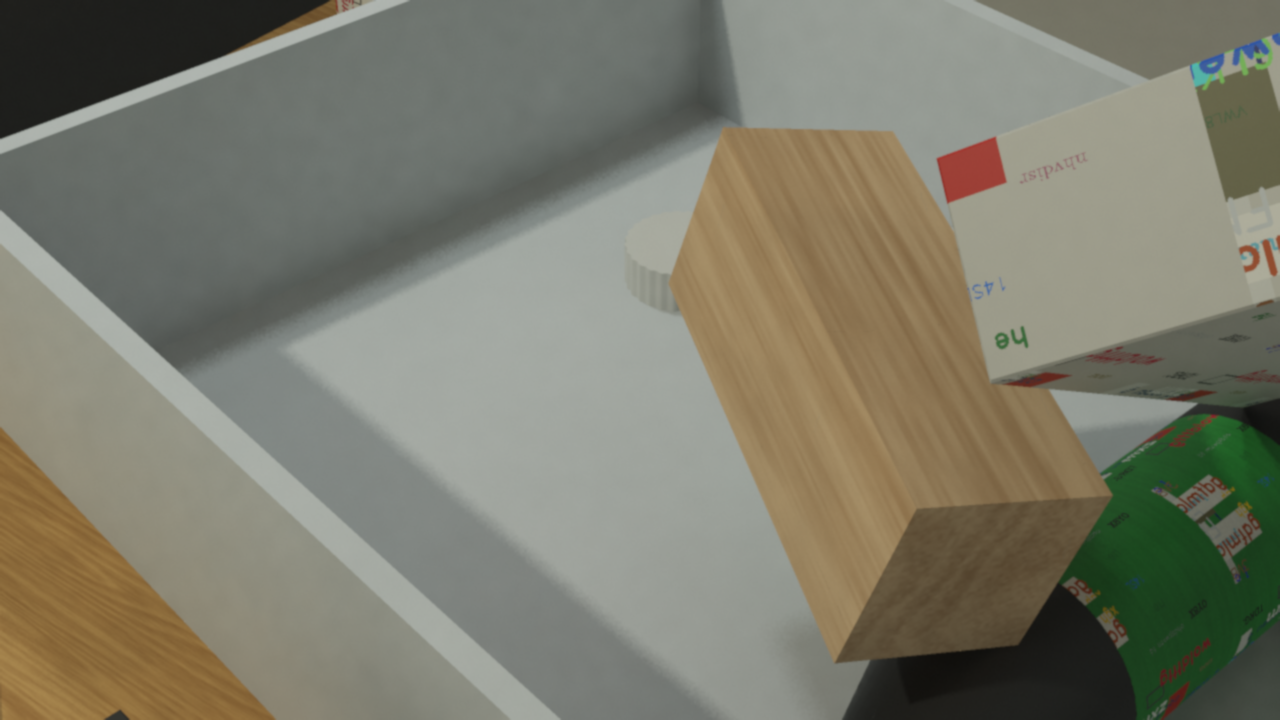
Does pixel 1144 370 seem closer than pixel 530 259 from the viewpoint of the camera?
Yes

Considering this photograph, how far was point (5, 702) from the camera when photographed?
633 mm

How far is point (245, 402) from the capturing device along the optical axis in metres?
0.757

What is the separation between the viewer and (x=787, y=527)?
552 mm

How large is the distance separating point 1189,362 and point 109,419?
0.359 metres

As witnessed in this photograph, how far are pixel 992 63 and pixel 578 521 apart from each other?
270 millimetres

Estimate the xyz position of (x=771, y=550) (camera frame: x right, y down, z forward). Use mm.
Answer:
(50, 72, 689)

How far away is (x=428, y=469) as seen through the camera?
0.725 m

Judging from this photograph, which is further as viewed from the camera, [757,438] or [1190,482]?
[1190,482]

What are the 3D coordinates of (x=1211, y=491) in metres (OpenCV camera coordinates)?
(0.189, 0.044, 0.604)

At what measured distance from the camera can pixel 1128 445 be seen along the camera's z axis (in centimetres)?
73.7

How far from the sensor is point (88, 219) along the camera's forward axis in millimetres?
729

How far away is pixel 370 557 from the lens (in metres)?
0.519

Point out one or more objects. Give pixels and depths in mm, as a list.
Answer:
- block (875, 398): 510 mm

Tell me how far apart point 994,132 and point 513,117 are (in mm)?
225

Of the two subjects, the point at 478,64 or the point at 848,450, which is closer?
the point at 848,450

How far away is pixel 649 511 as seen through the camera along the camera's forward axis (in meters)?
0.706

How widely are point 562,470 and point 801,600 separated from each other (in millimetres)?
115
